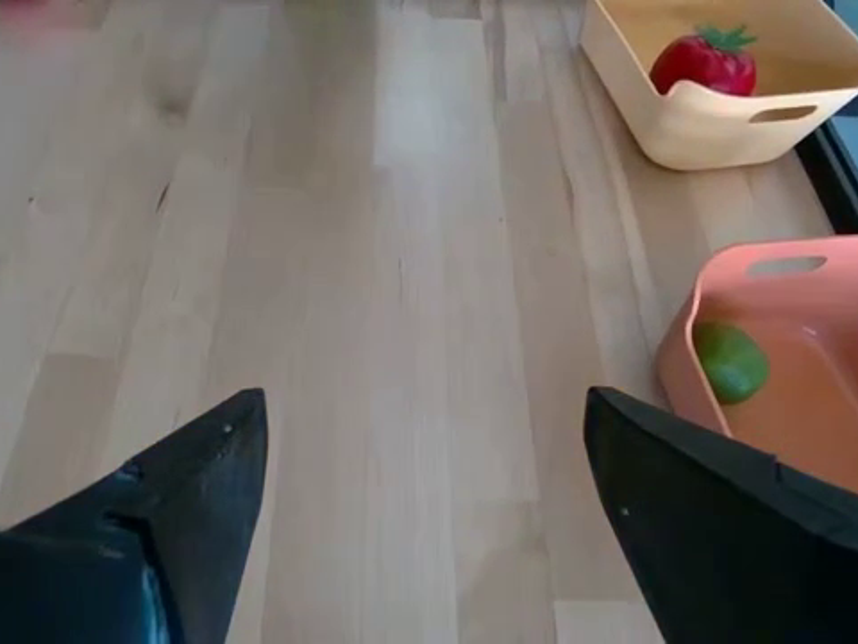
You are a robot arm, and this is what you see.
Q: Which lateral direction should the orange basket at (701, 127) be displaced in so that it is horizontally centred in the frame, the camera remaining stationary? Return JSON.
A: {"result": "left"}
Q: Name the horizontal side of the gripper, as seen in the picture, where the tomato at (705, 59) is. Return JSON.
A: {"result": "right"}
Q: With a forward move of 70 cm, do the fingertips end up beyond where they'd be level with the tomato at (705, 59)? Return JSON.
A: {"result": true}
